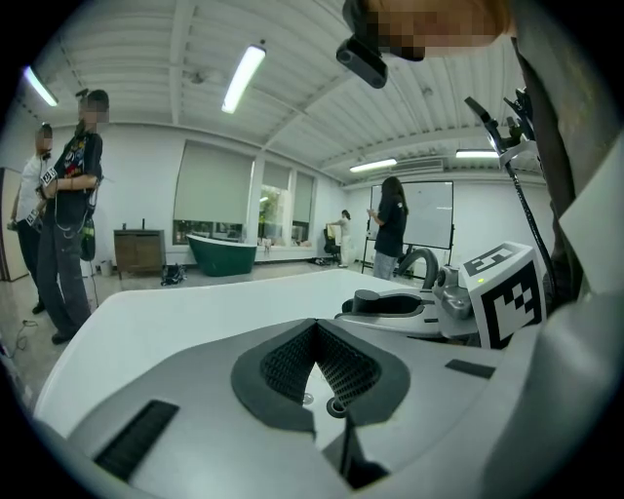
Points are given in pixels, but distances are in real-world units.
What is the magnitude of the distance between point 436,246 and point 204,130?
14.120 feet

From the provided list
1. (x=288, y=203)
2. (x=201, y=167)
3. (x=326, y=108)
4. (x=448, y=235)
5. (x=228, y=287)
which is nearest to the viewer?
(x=228, y=287)

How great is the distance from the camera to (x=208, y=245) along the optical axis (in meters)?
2.01

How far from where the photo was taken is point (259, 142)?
9.018 feet

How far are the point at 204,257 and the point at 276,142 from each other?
289.4 cm

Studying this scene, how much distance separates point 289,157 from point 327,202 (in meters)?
1.80

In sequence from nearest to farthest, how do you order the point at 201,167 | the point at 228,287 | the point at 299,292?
the point at 228,287 < the point at 299,292 < the point at 201,167

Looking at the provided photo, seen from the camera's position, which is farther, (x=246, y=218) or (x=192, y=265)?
(x=246, y=218)

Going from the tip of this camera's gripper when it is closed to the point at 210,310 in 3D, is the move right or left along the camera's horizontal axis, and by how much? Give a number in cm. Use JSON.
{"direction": "left", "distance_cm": 42.4}

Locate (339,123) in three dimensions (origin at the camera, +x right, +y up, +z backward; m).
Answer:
(0.472, 2.214, -2.209)

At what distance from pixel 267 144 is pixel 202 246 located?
7.995ft

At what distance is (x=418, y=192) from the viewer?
1738mm

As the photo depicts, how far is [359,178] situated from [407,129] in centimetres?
254.9

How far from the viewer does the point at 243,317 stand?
0.58 metres

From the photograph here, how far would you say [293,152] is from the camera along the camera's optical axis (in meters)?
3.34

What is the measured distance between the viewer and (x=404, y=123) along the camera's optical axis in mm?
1856

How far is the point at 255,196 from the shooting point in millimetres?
3200

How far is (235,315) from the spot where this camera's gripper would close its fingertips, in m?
0.62

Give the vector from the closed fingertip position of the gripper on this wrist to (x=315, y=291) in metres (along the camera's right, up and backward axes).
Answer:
(0.002, -0.228, -0.747)

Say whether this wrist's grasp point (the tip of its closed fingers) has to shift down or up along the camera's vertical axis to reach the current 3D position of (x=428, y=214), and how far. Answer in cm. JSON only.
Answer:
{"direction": "up", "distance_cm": 45.8}

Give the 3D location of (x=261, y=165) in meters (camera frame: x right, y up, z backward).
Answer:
(-1.230, 1.894, -3.142)

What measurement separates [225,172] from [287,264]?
2.62 meters

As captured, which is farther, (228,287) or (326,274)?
(326,274)

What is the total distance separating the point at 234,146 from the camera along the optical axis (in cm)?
264.4

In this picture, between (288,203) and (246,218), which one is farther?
(288,203)

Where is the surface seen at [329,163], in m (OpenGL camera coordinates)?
(0.414, 2.217, -3.685)

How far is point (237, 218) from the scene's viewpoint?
308.7 cm
